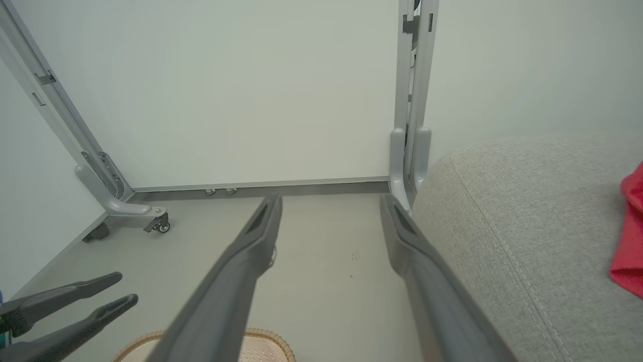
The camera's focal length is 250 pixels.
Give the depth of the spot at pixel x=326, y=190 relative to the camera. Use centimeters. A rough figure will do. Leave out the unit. 87
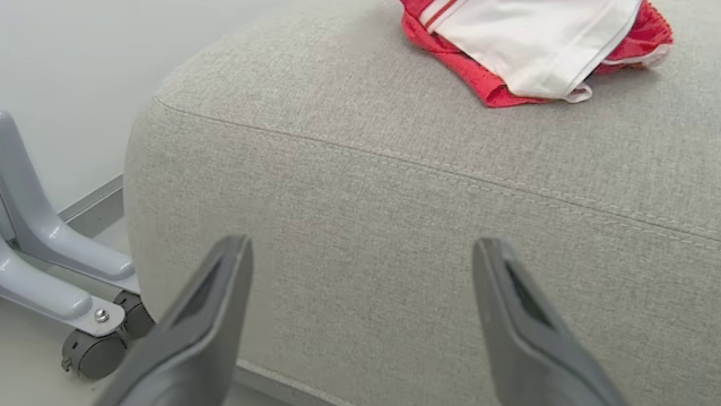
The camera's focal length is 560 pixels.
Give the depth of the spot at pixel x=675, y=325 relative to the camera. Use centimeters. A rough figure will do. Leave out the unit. 30
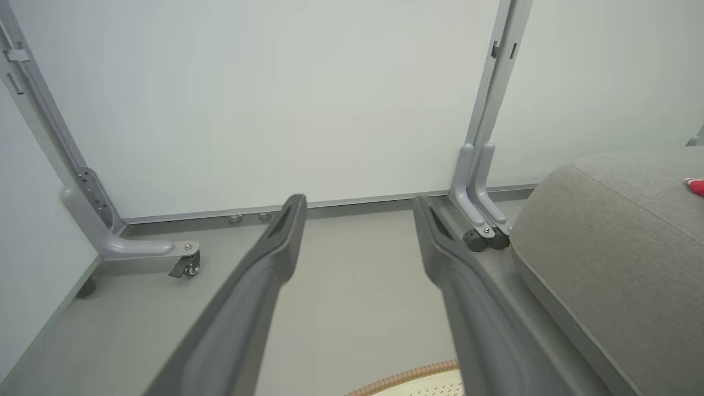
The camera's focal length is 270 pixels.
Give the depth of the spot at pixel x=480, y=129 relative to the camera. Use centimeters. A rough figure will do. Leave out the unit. 75
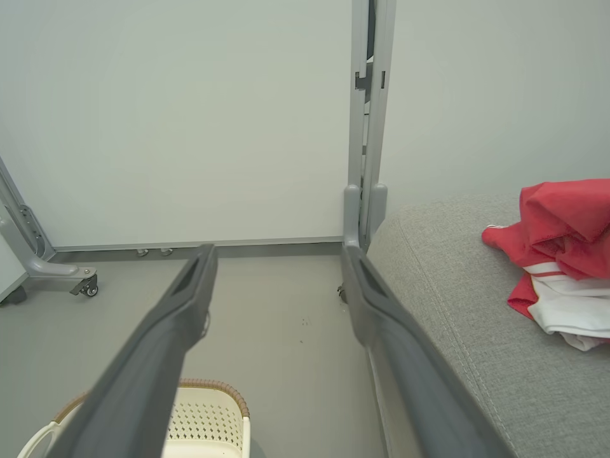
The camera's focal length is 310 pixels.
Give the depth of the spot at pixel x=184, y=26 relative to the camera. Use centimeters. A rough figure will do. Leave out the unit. 62
